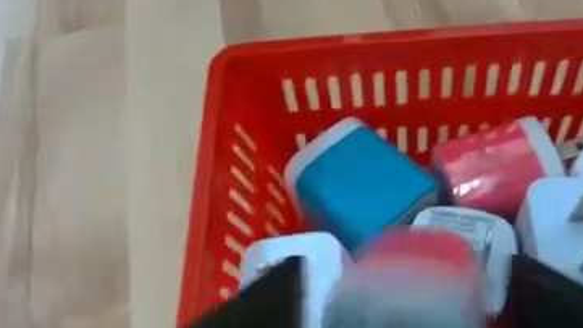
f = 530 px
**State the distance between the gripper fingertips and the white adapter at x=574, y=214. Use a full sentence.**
The gap from the gripper tips to the white adapter at x=574, y=214 is around 4.7 centimeters.

